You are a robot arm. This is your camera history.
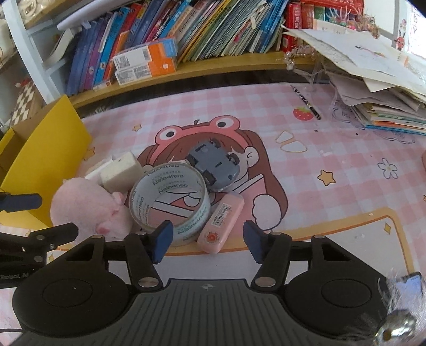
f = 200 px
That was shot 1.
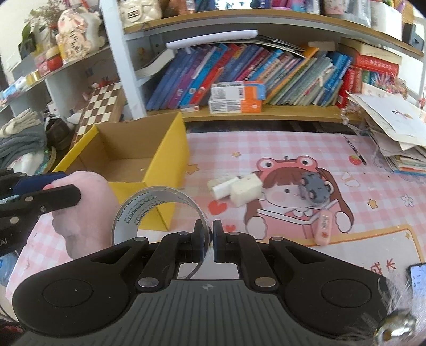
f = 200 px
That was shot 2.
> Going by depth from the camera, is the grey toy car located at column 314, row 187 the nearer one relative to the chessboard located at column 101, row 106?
yep
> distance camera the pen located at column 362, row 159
about 38.1 cm
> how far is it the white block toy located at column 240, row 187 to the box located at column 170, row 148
about 13.8 cm
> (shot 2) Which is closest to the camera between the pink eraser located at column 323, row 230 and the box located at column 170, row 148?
the pink eraser
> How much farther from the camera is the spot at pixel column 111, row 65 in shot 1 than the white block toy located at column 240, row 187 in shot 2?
9.0 cm
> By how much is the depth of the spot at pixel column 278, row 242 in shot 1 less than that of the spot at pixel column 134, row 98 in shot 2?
41.7 cm
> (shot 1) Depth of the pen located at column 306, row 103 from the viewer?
about 32.5 cm
